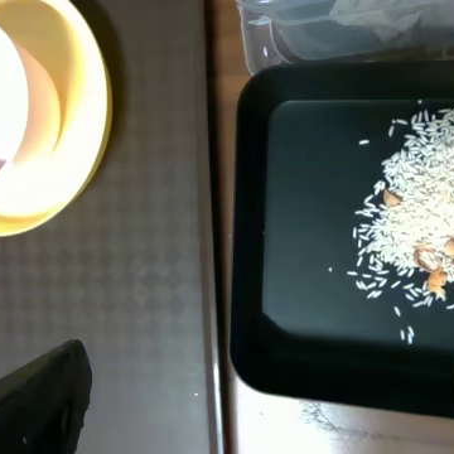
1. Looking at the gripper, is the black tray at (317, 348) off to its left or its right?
Right.
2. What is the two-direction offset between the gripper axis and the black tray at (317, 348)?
Right: 3.3 cm; down: 11.3 cm.
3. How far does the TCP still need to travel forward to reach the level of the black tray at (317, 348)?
Approximately 13.8 cm.
